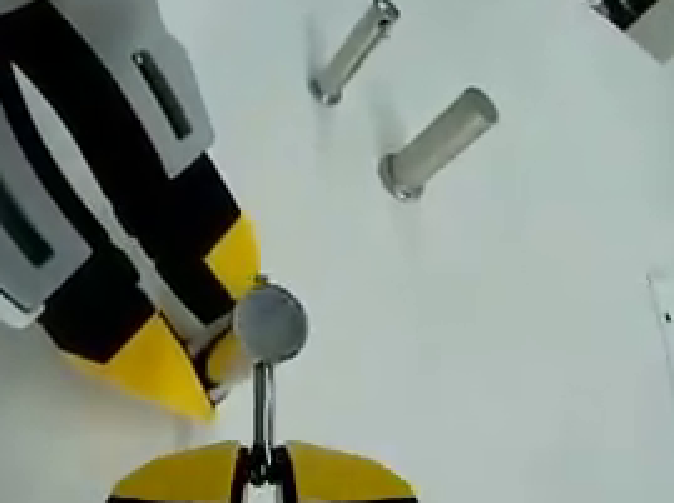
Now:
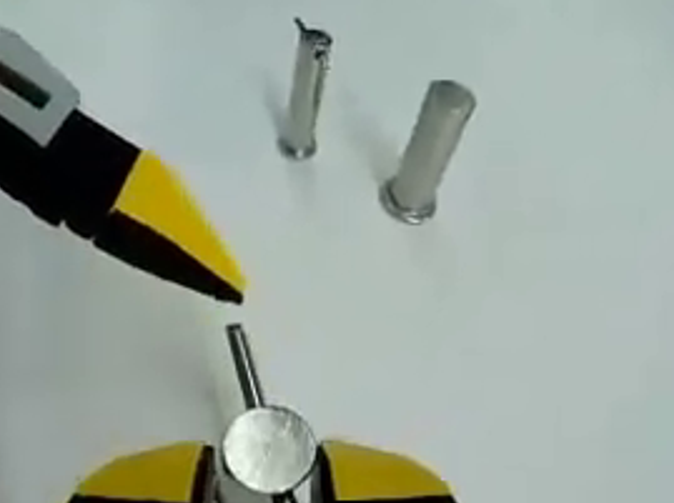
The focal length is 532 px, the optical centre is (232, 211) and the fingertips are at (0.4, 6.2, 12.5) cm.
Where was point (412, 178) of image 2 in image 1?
[412, 160]
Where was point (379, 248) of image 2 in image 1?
[368, 212]
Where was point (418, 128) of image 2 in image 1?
[437, 121]
